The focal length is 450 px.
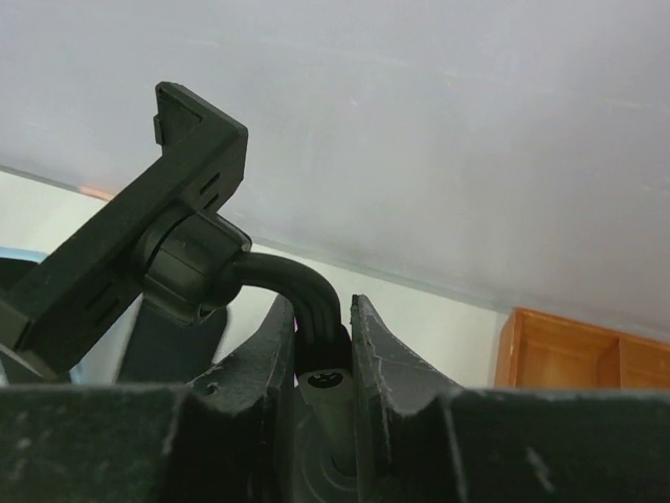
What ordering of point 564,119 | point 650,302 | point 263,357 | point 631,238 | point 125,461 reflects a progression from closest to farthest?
point 125,461, point 263,357, point 564,119, point 631,238, point 650,302

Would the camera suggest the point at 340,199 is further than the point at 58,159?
No

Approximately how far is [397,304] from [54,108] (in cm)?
42.6

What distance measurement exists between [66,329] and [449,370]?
38.9 centimetres

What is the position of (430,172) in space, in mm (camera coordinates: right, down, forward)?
(79, -66, 376)

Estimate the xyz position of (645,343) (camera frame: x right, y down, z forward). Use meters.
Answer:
(0.274, 0.081, 0.398)

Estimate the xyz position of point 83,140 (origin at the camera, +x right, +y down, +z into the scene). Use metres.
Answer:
(-0.290, -0.127, 0.516)

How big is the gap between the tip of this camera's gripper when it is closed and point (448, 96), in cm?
22.5

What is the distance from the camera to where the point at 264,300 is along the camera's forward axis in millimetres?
476

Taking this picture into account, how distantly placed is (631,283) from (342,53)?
0.313 meters

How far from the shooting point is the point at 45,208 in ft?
1.843

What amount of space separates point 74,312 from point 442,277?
425 millimetres

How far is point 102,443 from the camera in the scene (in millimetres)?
32

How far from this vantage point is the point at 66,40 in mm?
400

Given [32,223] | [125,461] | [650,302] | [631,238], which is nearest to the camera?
[125,461]

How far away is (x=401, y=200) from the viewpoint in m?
0.414

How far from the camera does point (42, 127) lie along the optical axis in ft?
1.713

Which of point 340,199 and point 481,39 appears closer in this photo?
point 481,39

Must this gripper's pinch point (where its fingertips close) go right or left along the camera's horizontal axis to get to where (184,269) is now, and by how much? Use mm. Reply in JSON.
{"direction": "left", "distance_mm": 29}

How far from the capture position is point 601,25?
25.0cm

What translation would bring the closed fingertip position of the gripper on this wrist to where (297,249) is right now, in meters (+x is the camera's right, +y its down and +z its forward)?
(-0.040, -0.019, 0.373)

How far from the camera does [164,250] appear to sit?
9.5 centimetres

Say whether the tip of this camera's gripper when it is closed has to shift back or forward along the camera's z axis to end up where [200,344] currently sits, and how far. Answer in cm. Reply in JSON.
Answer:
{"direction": "forward", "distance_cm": 15.2}

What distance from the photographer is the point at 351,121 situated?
1.190 ft

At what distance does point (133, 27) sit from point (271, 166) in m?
0.160

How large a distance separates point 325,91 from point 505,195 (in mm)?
166
